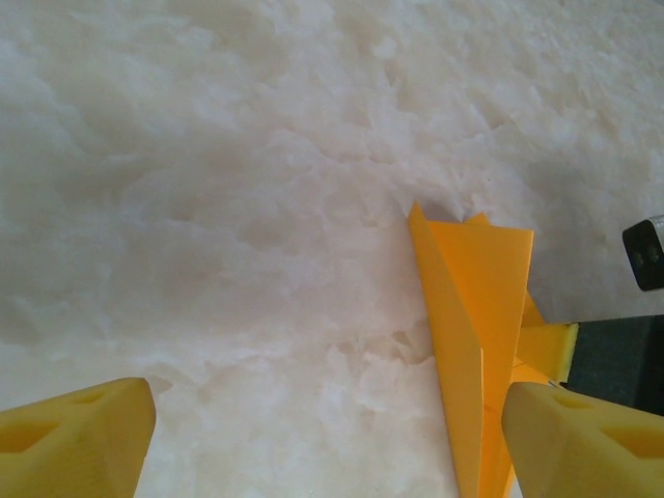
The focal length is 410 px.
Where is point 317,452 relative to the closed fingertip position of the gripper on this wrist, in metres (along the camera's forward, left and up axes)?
(0.109, 0.004, -0.066)

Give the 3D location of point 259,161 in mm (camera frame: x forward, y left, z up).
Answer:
(227, 36, 51)

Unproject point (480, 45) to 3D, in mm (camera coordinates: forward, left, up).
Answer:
(341, -131, 175)

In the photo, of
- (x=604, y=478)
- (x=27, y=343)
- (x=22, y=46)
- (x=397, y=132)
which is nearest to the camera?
(x=604, y=478)

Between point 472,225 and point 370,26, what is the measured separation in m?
0.167

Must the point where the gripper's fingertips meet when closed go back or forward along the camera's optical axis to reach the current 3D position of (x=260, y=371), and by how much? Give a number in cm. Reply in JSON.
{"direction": "forward", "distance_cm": 10.7}

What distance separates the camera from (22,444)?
0.073 meters

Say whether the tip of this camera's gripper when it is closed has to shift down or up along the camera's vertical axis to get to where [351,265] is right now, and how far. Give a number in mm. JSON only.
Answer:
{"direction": "up", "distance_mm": 27}

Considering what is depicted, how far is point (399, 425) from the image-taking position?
226mm

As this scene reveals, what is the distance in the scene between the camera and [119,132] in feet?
0.650

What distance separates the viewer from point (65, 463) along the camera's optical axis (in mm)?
65

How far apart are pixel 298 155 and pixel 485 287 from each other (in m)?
0.129

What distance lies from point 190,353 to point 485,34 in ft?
1.136

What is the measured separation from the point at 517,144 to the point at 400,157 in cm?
12.3

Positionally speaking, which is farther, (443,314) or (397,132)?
(397,132)

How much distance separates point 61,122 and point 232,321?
0.402 ft

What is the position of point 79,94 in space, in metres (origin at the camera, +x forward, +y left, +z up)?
(0.194, 0.118, 0.076)

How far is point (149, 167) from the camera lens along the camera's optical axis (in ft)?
0.658

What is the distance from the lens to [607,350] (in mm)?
212

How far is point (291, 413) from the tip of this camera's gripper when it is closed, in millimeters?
119

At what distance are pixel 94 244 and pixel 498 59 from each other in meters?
0.343

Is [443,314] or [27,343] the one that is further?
[443,314]

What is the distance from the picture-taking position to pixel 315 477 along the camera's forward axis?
0.200 meters

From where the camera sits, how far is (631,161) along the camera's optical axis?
40.4 cm

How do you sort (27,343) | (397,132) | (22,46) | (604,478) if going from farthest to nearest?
(397,132), (22,46), (27,343), (604,478)

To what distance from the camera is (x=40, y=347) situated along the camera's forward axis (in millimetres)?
165

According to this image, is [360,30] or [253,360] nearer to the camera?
[253,360]
